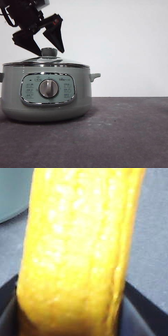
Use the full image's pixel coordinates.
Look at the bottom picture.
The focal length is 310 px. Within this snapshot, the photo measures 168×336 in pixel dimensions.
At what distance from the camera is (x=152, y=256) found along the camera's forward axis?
419 mm

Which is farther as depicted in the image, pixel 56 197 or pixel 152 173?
pixel 152 173

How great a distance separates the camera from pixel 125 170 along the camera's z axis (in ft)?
0.347

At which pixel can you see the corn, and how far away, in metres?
(87, 203), 0.108 metres

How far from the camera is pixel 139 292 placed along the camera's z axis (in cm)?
12.1

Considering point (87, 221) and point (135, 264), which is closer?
point (87, 221)

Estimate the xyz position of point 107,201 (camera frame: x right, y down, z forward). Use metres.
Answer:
(0.008, -0.017, 0.108)

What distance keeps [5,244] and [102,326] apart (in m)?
0.349

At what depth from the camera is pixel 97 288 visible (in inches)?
4.58

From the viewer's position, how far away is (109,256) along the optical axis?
0.113 m

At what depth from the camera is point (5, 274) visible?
431mm

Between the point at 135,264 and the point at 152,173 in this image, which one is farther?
the point at 152,173

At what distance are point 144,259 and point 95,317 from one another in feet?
1.011

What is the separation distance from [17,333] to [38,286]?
0.023 metres

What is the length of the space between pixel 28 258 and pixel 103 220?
31 mm

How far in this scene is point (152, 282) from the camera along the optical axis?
406mm

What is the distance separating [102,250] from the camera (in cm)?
11.3

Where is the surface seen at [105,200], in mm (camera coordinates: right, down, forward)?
(8, -18, 108)
